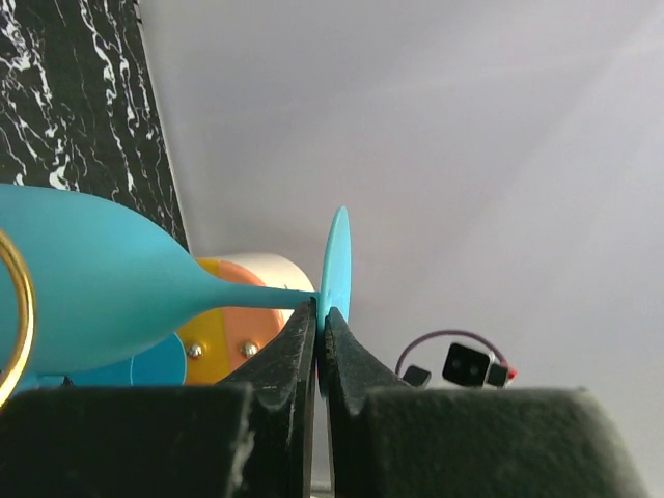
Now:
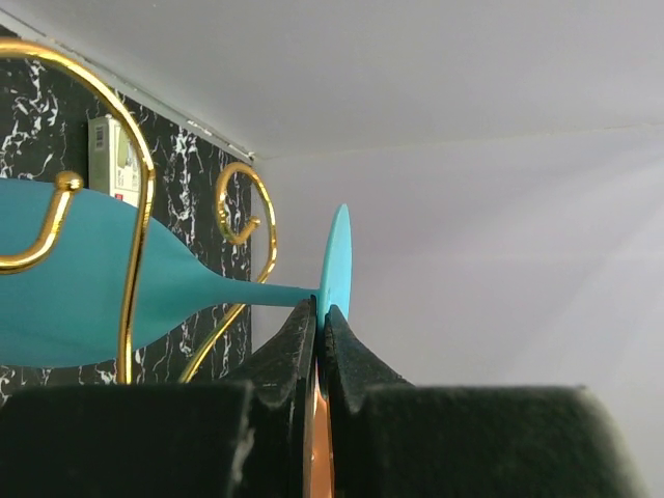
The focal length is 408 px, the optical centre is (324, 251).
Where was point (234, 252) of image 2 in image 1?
[132, 117]
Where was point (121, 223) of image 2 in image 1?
moved
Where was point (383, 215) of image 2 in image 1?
[319, 41]
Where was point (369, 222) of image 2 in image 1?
[303, 54]
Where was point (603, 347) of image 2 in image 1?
[598, 175]
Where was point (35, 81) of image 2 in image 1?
out of view
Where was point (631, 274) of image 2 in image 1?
[641, 76]
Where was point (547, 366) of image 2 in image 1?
[531, 208]
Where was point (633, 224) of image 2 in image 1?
out of view
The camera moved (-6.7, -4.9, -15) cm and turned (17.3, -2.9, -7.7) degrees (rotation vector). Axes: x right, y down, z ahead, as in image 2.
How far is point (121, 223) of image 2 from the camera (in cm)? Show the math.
In image 1: it moved, so can't triangulate
Depth by eye ≈ 15.6 cm
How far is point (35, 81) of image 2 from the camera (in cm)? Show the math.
In image 1: out of view, so can't triangulate
Depth by eye ≈ 43.5 cm
